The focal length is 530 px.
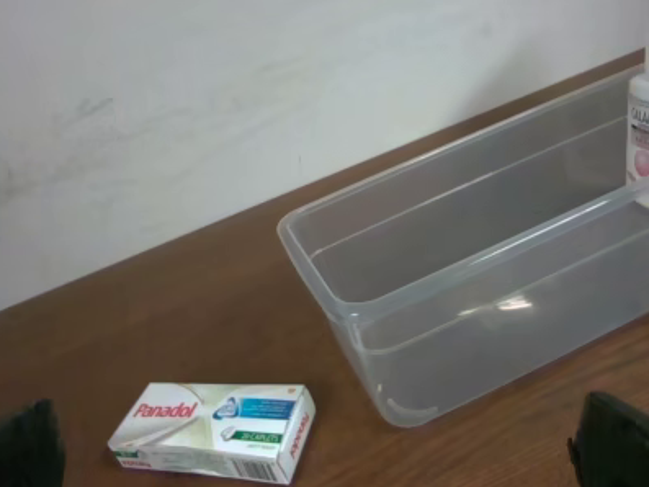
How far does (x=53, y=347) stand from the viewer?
507 mm

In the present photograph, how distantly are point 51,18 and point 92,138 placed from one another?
0.120m

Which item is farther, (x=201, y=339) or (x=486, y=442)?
(x=201, y=339)

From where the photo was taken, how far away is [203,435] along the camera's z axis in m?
0.307

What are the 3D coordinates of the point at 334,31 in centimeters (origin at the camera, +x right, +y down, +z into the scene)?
(1.1, -23.6, 58.7)

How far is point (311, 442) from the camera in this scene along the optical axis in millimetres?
314

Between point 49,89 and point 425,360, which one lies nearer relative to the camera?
point 425,360

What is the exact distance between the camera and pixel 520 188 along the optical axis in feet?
1.309

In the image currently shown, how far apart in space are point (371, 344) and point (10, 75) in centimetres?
47.0

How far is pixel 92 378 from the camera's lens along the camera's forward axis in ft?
1.446

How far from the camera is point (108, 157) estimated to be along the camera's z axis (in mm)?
576

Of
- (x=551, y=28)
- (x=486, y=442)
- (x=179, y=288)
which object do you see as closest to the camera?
(x=486, y=442)

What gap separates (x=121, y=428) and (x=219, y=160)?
0.349m

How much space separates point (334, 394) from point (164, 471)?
0.115m

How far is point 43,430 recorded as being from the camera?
0.090m

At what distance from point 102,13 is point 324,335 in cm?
38.8

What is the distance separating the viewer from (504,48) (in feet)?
2.138

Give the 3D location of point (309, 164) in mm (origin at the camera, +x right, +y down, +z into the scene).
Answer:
(-18, -96, 644)

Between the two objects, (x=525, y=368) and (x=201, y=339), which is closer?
(x=525, y=368)

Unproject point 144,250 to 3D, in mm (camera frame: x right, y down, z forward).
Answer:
(-214, 9, 631)

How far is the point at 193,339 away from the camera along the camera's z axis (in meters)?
0.444

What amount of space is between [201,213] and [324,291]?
0.392m

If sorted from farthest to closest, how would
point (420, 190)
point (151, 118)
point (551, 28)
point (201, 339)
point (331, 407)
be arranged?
point (551, 28)
point (151, 118)
point (201, 339)
point (420, 190)
point (331, 407)
